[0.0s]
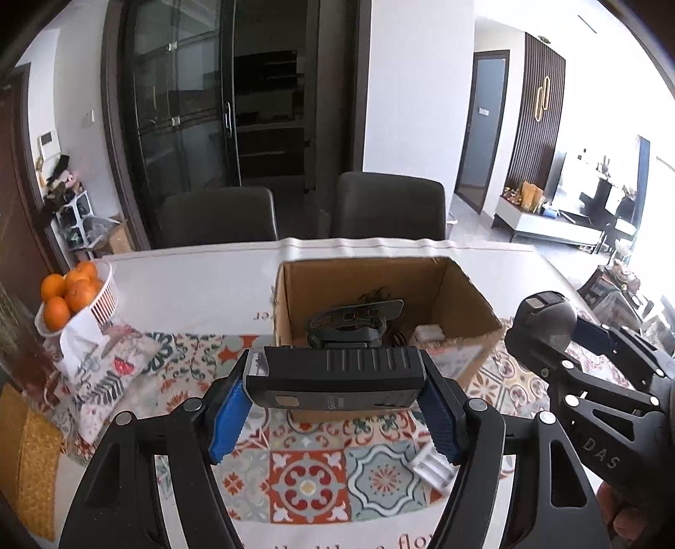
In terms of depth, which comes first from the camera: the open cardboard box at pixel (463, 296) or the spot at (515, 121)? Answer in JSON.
{"answer": "open cardboard box at pixel (463, 296)"}
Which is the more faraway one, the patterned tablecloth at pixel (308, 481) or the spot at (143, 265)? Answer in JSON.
{"answer": "spot at (143, 265)"}
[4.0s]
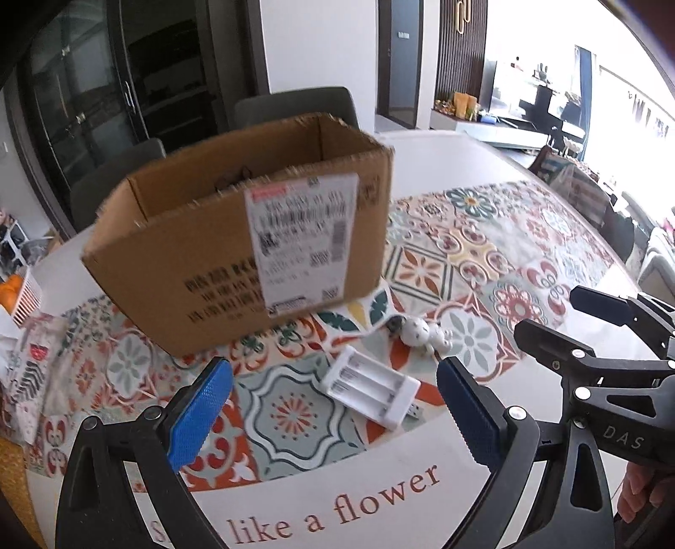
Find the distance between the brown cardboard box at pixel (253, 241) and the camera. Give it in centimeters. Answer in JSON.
{"answer_cm": 16.8}
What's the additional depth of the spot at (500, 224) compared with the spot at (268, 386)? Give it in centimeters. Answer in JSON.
{"answer_cm": 13.5}
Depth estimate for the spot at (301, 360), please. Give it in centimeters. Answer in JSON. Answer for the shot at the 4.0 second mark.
{"answer_cm": 23.6}
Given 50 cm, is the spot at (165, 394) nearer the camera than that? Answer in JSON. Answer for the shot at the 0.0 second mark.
{"answer": true}
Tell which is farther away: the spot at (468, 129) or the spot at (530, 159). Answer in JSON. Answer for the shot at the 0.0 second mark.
{"answer": "spot at (468, 129)"}
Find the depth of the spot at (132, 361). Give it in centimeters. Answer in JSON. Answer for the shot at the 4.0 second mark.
{"answer_cm": 23.0}
